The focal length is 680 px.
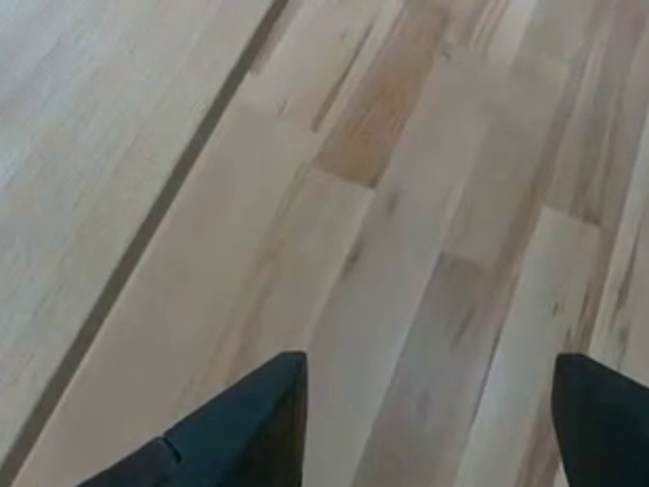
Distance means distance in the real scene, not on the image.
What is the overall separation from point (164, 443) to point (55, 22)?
18.9 cm

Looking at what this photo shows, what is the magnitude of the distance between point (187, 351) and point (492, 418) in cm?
14.9

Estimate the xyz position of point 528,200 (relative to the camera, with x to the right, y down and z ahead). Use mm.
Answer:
(114, -24, 373)

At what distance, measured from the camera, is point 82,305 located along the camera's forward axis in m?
0.183

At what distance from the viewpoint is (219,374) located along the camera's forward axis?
0.324 m

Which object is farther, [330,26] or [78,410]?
[330,26]

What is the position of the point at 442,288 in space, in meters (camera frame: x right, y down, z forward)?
(0.061, 0.023, 0.347)

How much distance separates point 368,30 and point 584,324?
219 millimetres

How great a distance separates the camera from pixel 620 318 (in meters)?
0.343

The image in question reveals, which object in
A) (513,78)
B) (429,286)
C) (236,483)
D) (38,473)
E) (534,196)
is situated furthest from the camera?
(513,78)

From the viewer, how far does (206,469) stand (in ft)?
0.222

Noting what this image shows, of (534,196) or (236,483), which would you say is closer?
(236,483)

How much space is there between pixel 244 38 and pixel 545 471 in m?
0.231

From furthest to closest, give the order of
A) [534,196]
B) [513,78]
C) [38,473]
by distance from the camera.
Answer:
[513,78]
[534,196]
[38,473]

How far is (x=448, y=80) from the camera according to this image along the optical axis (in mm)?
409

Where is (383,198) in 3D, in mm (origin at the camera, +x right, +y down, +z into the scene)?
(33, -24, 370)

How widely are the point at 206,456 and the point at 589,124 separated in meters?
0.382

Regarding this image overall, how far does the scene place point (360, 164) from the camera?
0.379 m

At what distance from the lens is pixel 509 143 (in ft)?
1.279

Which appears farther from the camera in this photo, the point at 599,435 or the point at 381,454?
the point at 381,454

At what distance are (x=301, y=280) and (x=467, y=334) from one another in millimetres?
88

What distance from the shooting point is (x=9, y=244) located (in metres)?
0.190

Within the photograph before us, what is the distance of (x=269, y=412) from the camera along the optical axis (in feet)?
0.268
